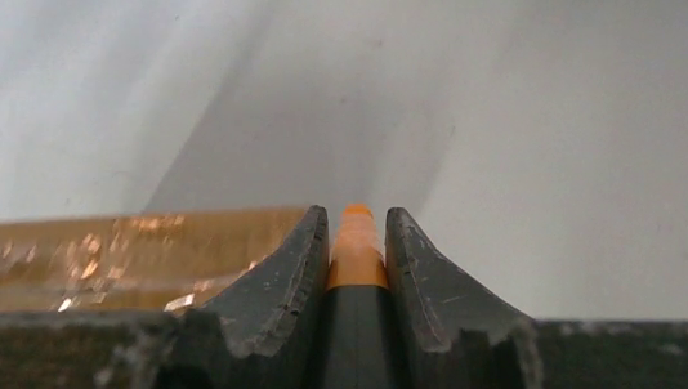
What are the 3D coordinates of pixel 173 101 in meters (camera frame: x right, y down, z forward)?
(-0.162, -0.089, 0.527)

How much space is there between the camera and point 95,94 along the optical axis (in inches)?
21.04

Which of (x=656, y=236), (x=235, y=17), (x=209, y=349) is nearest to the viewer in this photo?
(x=209, y=349)

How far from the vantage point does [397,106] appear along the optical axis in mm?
511

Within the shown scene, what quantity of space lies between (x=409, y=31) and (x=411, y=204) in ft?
0.594

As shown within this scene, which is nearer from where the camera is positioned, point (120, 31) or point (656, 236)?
point (656, 236)

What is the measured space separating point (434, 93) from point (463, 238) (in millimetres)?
141

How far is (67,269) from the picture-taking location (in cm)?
29.8

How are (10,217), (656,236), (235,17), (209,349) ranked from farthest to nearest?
1. (235,17)
2. (10,217)
3. (656,236)
4. (209,349)

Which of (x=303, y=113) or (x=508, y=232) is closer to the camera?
(x=508, y=232)

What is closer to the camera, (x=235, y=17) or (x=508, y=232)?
(x=508, y=232)

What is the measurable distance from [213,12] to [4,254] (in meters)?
0.341

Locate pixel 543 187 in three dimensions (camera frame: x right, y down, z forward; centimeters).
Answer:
(17.3, -0.6, 47.6)

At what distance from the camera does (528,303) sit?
44.4 cm

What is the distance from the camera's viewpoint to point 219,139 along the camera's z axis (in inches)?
20.06

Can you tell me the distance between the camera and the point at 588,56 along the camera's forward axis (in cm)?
51.8

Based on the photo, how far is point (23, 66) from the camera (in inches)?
21.68

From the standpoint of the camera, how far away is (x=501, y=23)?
53.7cm

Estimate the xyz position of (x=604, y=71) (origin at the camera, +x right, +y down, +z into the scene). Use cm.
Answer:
(24.9, -11.7, 51.2)

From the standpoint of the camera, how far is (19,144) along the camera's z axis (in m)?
0.520

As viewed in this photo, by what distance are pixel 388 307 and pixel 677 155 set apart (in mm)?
473

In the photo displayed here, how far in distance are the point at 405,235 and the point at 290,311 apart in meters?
0.042

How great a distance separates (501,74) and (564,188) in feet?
0.408
